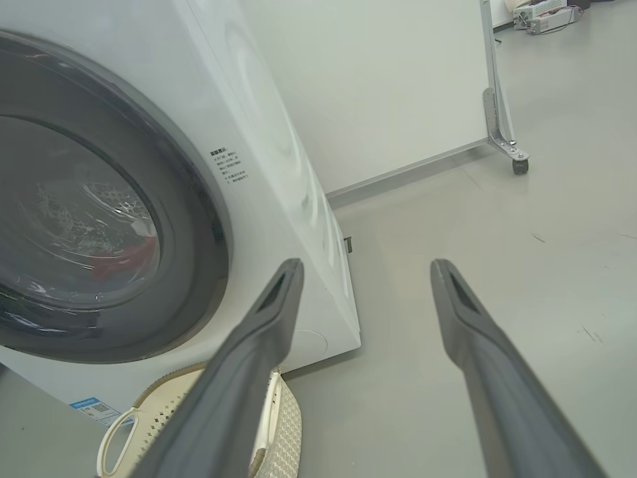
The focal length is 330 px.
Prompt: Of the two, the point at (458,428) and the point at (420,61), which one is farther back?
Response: the point at (420,61)

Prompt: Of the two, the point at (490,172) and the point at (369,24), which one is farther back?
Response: the point at (490,172)

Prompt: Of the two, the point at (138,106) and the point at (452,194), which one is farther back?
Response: the point at (452,194)

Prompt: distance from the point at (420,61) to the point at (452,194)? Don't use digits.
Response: fourteen inches

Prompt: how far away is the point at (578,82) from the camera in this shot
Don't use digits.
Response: forty-six inches

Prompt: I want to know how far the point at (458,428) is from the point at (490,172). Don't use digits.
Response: twenty-nine inches

